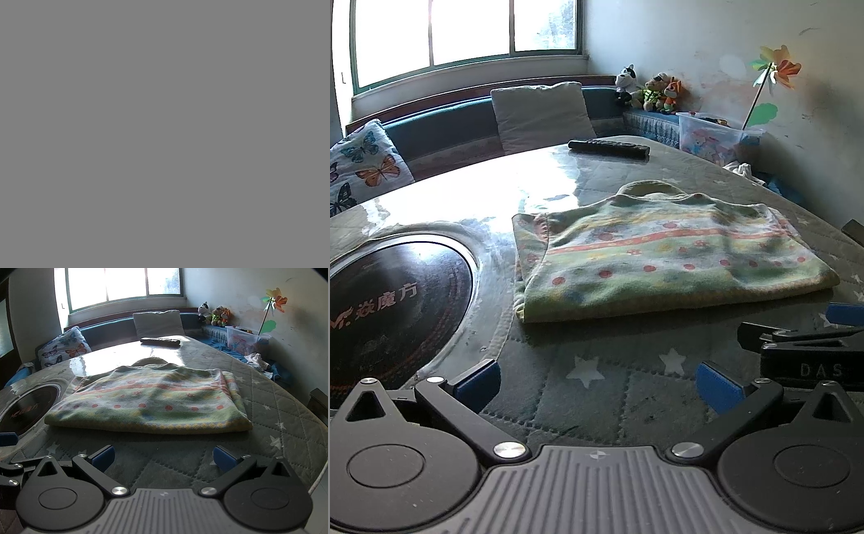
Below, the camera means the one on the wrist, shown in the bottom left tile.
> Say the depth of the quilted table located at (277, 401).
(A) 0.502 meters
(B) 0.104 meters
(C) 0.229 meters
(C) 0.229 meters
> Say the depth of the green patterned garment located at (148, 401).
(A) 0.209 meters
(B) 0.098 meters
(A) 0.209 meters
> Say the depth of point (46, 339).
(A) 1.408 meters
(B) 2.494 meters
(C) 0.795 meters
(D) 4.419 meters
(A) 1.408 meters
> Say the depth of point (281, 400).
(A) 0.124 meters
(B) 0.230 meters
(B) 0.230 meters
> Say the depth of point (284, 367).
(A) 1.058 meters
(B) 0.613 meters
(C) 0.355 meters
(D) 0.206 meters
(A) 1.058 meters
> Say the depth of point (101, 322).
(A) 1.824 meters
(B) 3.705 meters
(A) 1.824 meters
